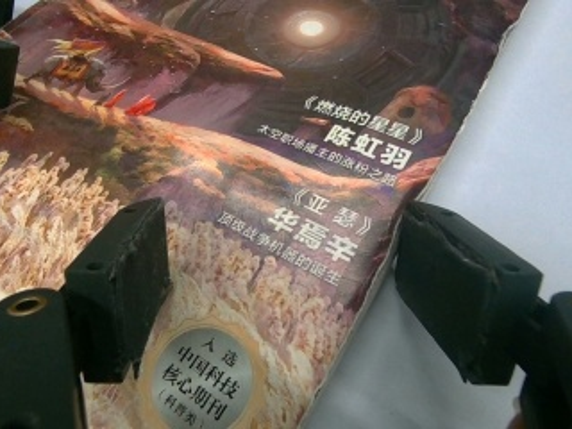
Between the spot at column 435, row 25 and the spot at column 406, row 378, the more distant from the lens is the spot at column 435, row 25.
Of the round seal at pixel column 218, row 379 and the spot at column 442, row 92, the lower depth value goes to the round seal at pixel column 218, row 379.
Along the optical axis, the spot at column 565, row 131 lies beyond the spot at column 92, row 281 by 2.8 in.
